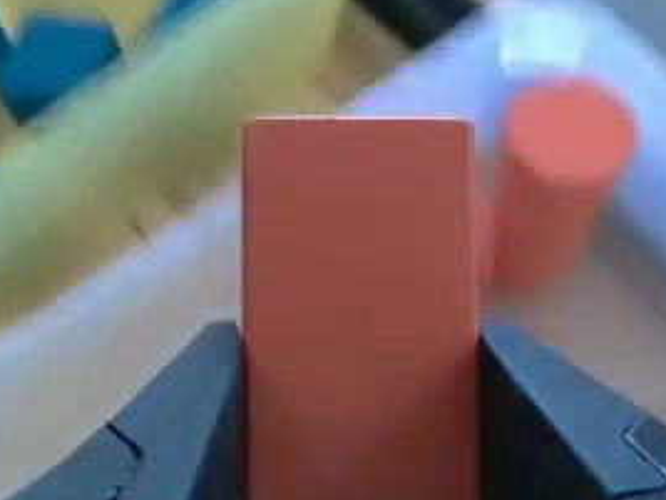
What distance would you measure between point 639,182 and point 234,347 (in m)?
0.153

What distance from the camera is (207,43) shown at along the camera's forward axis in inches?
7.98

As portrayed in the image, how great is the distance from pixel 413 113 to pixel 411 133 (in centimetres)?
10.5

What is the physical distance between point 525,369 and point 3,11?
0.261 metres

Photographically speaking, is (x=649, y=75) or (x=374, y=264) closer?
(x=374, y=264)

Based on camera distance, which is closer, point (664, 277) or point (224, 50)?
point (224, 50)

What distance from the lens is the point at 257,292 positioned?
9.6cm

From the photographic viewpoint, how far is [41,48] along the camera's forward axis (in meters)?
0.243

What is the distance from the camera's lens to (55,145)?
19.0 centimetres

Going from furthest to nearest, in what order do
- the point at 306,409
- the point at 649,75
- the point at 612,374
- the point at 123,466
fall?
the point at 612,374
the point at 649,75
the point at 306,409
the point at 123,466

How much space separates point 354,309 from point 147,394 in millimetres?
27

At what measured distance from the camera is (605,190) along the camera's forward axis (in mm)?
187

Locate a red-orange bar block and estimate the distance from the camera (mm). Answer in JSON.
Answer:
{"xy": [359, 354], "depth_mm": 95}

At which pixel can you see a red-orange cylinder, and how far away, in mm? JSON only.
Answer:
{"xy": [562, 182], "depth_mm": 183}

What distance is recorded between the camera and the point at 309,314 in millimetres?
96

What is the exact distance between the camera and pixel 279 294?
0.315 feet

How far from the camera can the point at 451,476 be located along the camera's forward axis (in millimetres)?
94

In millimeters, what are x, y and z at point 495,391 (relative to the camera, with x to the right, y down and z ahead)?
(17, 15, 89)

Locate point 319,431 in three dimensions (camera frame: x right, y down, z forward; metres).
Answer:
(-0.002, 0.021, 0.094)
